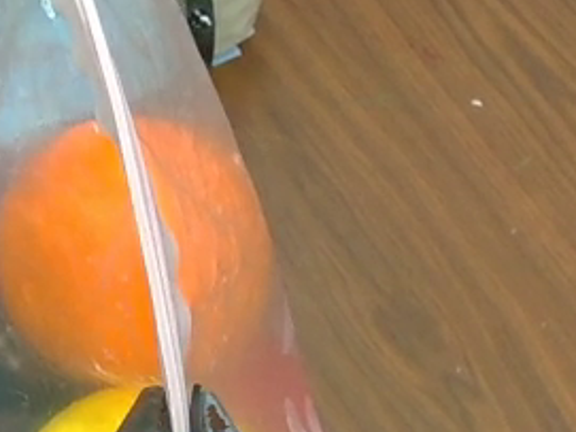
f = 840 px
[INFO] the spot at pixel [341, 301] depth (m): 0.47
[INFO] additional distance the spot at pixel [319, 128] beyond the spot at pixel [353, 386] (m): 0.07
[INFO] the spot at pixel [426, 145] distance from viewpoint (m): 0.53
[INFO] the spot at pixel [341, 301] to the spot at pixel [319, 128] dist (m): 0.11
